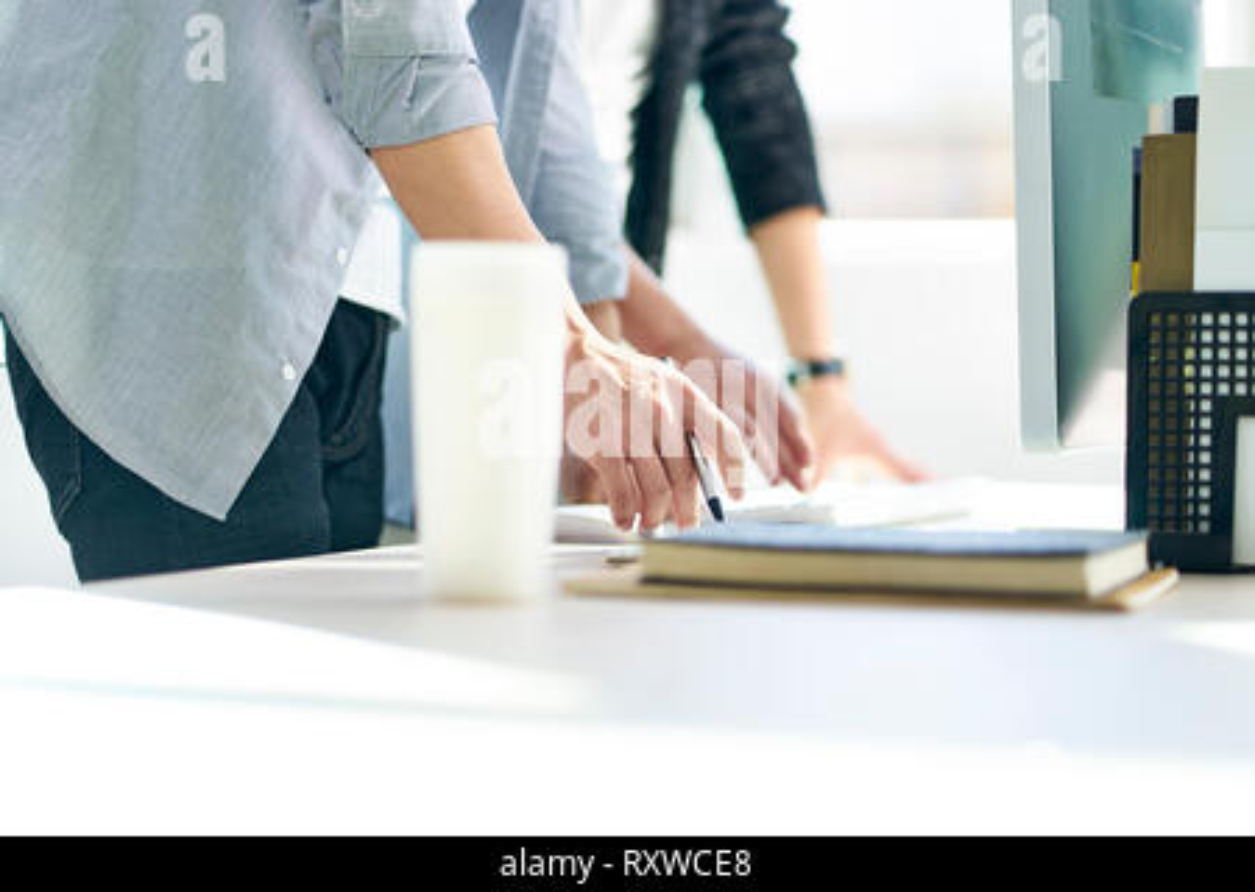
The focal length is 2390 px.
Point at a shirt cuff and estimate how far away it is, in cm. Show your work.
Location: (414, 98)
Opposite edges: (344, 101), (489, 96)
Size in pixels = sqrt((489 - 344)^2 + (101 - 96)^2) = 145 px
Physical size: about 9.1 cm
Depth = focal length * physical size / size in pixels = 2390 * 9.1 / 145 = 150.0 cm
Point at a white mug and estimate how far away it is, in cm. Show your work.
Location: (489, 416)
Opposite edges: (489, 243), (489, 600)
Size in pixels = 600 - 243 = 357 px
Physical size: about 17.1 cm
Depth = focal length * physical size / size in pixels = 2390 * 17.1 / 357 = 114.5 cm
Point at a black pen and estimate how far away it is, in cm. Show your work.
Location: (706, 475)
Opposite edges: (665, 360), (723, 522)
Size in pixels = sqrt((723 - 665)^2 + (522 - 360)^2) = 172 px
Physical size: about 10.3 cm
Depth = focal length * physical size / size in pixels = 2390 * 10.3 / 172 = 143.1 cm
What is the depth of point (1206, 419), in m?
1.395
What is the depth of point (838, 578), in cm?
119.5
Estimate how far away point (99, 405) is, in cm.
162.2
